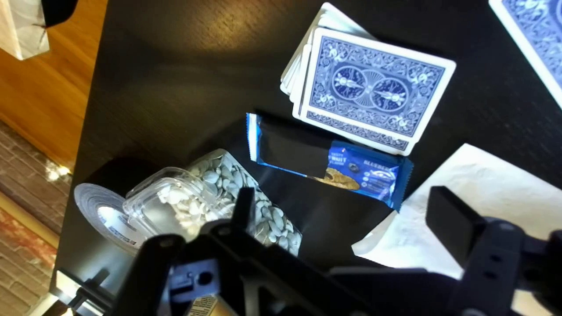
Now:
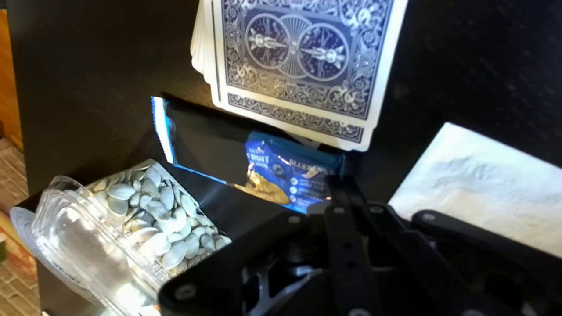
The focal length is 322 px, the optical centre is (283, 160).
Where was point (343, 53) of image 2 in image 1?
[404, 97]
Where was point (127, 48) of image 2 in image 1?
[223, 69]
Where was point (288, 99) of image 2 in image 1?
[357, 119]
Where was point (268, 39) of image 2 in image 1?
[350, 81]
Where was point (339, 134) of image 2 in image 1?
[390, 144]
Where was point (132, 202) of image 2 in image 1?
[218, 184]
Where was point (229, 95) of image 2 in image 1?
[308, 111]
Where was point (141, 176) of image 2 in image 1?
[219, 164]
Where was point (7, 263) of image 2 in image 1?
out of view
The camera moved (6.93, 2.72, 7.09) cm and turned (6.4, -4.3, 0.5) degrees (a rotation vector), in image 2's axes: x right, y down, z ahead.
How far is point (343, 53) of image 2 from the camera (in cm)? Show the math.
Same point in image 1: (404, 97)
Lens distortion: small
Corrected for the turn = (404, 97) rotated by (-6.4, 4.3, -0.5) degrees = (430, 131)
Disparity in x = 430 - 343 = 87 px
Pixels from centre = 430 - 283 = 147 px
Depth = (focal length * move right - pixels from centre * move ahead) / disparity = (322 * 6.93 - 147 * 7.09) / 87 = (2231.46 - 1042.23) / 87 = 1189.23 / 87 = 13.7 cm
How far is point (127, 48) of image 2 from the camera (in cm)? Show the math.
Same point in image 1: (223, 69)
Lens distortion: small
Corrected for the turn = (223, 69) rotated by (-6.4, 4.3, -0.5) degrees = (248, 108)
Disparity in x = 248 - 127 = 121 px
Pixels from centre = 248 - 283 = -35 px
Depth = (focal length * move right - pixels from centre * move ahead) / disparity = (322 * 6.93 - (-35) * 7.09) / 121 = (2231.46 - (-248.15)) / 121 = 2479.61 / 121 = 20.5 cm
